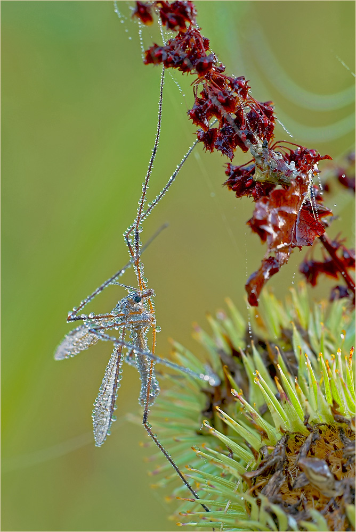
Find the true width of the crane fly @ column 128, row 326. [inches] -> 0.8 in
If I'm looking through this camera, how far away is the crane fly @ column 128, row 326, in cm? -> 9.0 cm
